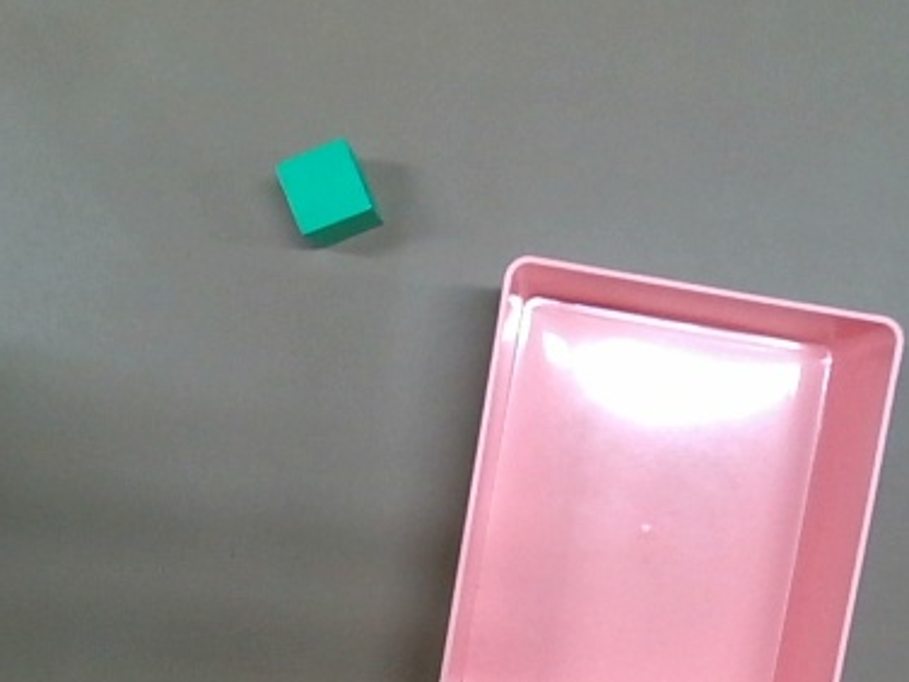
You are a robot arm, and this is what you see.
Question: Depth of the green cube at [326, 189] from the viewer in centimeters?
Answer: About 59.2 centimetres

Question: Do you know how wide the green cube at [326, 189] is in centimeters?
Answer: About 5.1 centimetres

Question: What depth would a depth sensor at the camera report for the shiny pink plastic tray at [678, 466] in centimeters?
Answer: About 65.5 centimetres

